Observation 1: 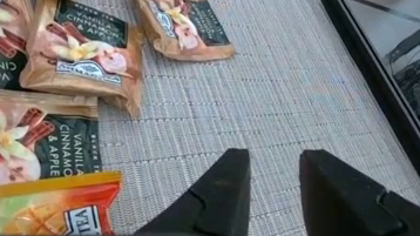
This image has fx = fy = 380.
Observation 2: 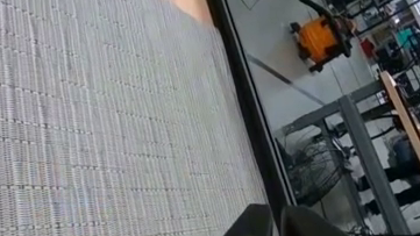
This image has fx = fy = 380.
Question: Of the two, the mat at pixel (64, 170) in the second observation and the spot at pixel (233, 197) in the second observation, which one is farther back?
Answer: spot at pixel (233, 197) in the second observation

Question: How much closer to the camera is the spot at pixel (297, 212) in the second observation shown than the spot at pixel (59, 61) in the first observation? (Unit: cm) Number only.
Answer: 10.8

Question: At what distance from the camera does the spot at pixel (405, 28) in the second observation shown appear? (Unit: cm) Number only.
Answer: 412.4

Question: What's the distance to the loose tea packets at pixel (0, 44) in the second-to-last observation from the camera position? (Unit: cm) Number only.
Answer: 19.1

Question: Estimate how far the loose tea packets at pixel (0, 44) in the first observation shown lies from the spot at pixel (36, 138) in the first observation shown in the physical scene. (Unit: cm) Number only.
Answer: 5.4

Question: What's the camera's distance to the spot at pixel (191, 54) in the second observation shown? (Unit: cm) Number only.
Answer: 37.1

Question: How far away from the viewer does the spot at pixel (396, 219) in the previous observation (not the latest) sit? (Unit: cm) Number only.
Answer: 6.3

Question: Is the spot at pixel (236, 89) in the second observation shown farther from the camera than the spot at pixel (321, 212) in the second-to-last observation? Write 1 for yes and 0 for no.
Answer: 1

